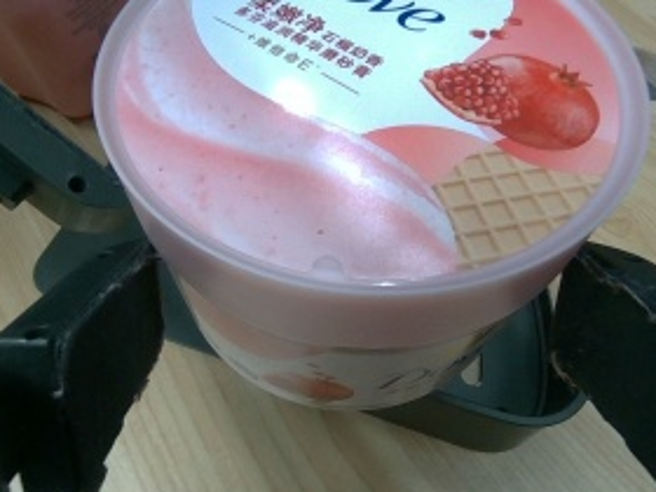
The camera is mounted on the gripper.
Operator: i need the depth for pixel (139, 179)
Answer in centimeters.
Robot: 7.0
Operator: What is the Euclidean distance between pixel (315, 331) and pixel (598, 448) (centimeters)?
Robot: 17.1
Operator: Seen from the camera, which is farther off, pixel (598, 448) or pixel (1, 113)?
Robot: pixel (598, 448)
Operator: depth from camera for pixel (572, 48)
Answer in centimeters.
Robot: 8.3
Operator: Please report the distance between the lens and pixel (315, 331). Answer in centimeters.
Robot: 7.2
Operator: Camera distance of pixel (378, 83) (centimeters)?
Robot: 7.8
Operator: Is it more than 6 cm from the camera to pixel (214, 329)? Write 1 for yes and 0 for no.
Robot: 1
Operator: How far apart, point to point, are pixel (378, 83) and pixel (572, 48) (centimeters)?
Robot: 3.3
